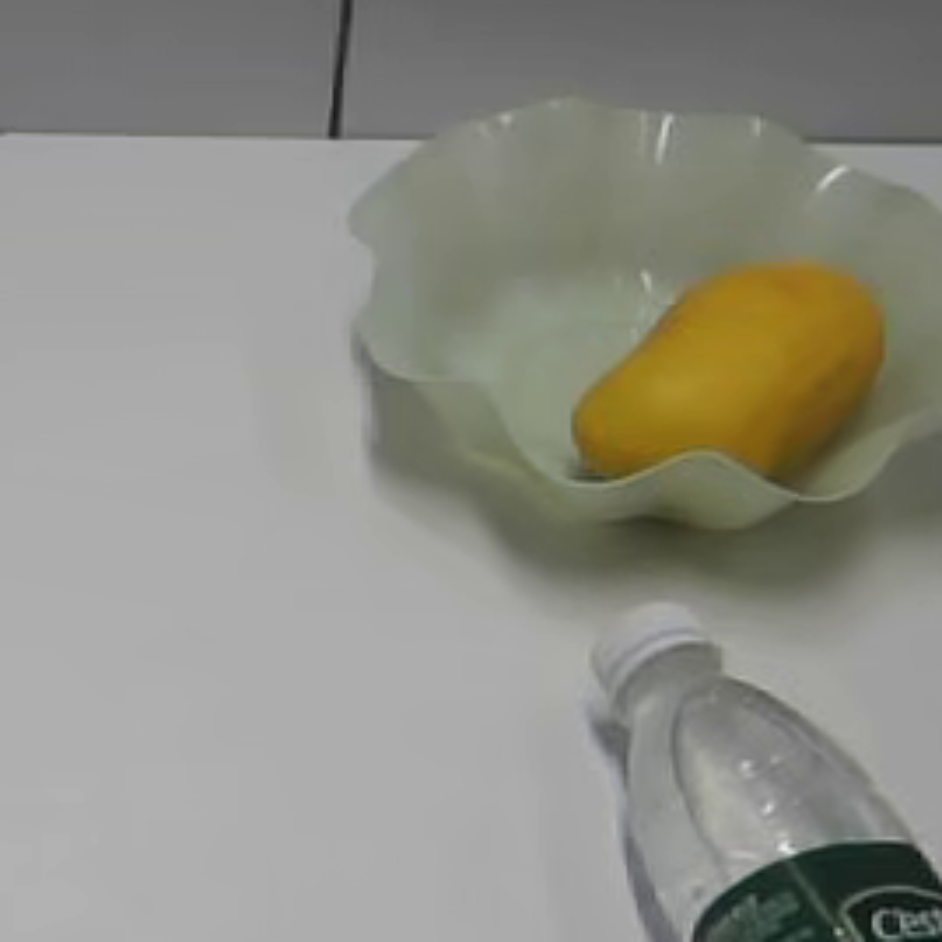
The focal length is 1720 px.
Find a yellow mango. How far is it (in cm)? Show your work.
Location: (765, 358)
Endpoints: (614, 369), (877, 369)
Size in the image = 877 - 614 = 263 px
Actual size ≈ 8.7 cm
Depth = focal length * actual size / size in the image = 1720 * 8.7 / 263 = 56.9 cm
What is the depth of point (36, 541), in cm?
52.4
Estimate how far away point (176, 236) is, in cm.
64.6
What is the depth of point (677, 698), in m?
0.44
